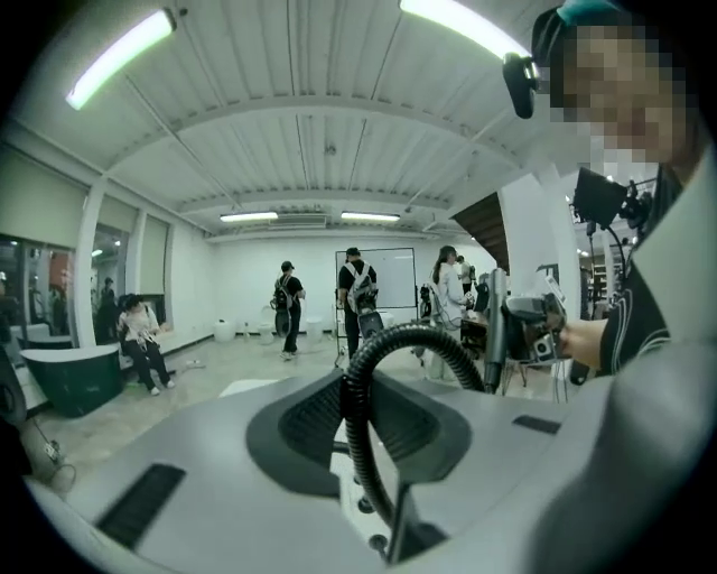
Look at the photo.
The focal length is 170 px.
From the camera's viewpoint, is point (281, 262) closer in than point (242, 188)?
no
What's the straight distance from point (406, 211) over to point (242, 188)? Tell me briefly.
Just about 282 cm.
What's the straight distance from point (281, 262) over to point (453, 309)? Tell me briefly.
The distance is about 364 cm.
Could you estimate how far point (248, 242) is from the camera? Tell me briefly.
That's 369 cm.
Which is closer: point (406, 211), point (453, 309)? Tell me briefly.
It's point (453, 309).
